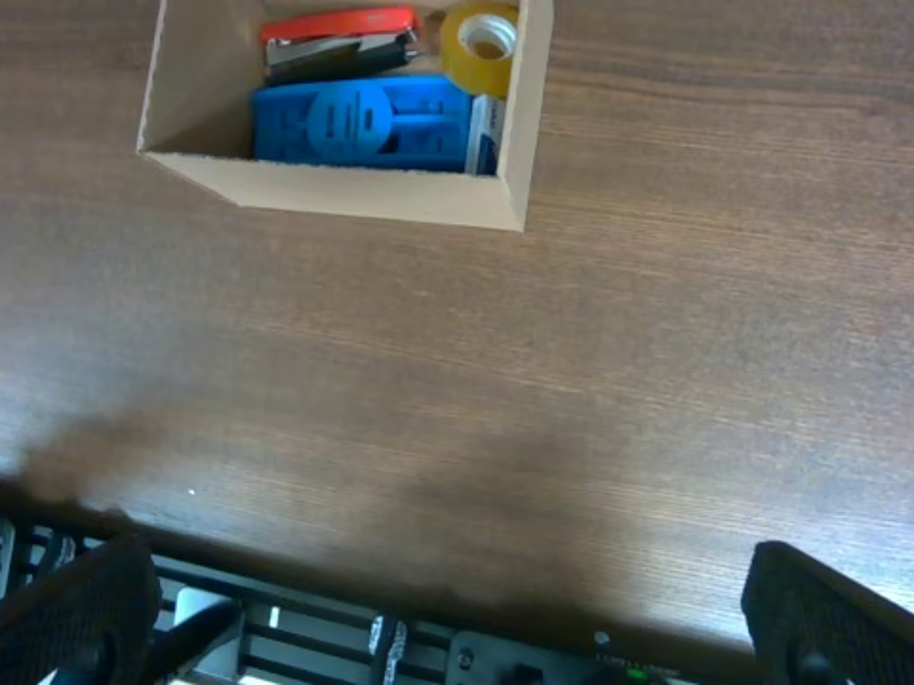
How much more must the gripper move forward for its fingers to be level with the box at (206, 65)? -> 31.8 centimeters.
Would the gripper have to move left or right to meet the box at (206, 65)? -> Left, I think.
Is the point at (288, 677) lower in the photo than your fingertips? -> Yes.
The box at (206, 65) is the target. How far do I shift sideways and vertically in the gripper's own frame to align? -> Move 14.6 centimeters to the left and 6.9 centimeters up.
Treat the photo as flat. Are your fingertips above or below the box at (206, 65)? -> In the photo, the fingertips are below the box at (206, 65).
